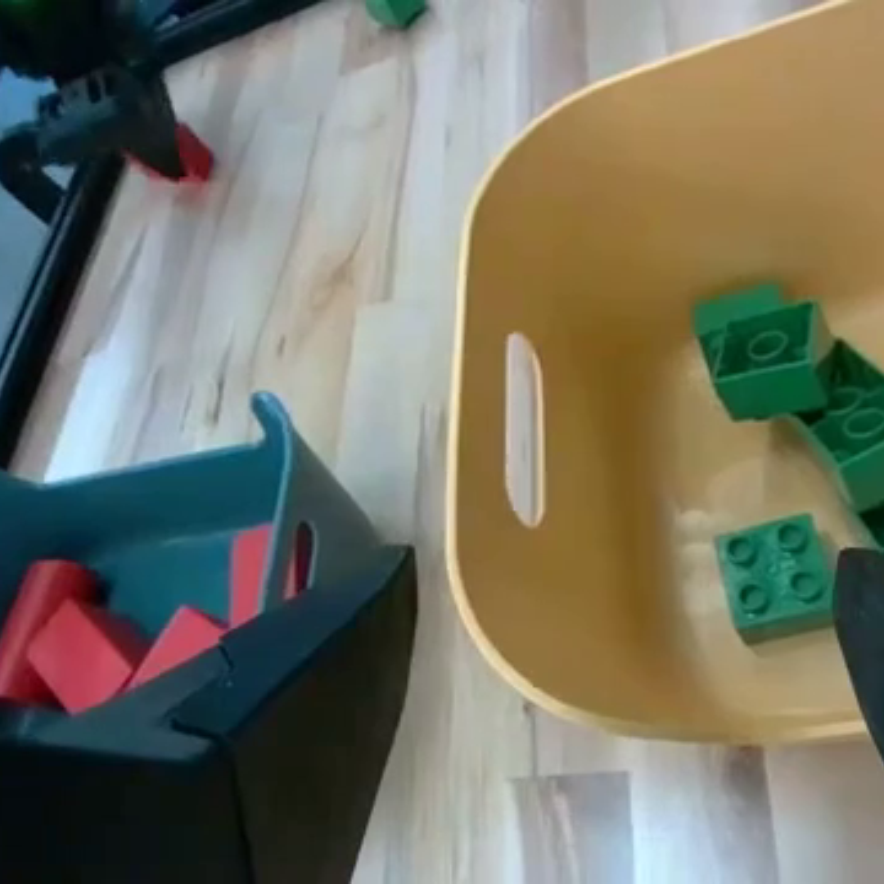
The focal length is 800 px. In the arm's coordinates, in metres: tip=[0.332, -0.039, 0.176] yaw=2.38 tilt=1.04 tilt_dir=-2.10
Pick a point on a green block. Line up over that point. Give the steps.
Green block: at (767, 553)
Spot straight below the gripper: (799, 827)
Error right in the image ≈ 0.006 m (measured in the arm's xy plane; from this camera angle, the point appears left of the landing spot)
Error up in the image ≈ 0.076 m
Image right, in the arm's axes = (cos(yaw), sin(yaw)) = (cos(2.38), sin(2.38)) = (-0.724, 0.690)
Image up, in the arm's axes = (-sin(yaw), cos(yaw)) = (-0.690, -0.724)
Move = error right × image right + error up × image up = 0.006 × (-0.724, 0.690) + 0.076 × (-0.690, -0.724) = (-0.057, -0.051) m
Target = tip + move = (0.332, -0.039) + (-0.057, -0.051) = (0.275, -0.090) m
Distance to move = √((-0.057)² + (-0.051)²) = 0.076 m
Lined up to begin with (within 0.02 m)? 0.076 ≥ 0.02, so no
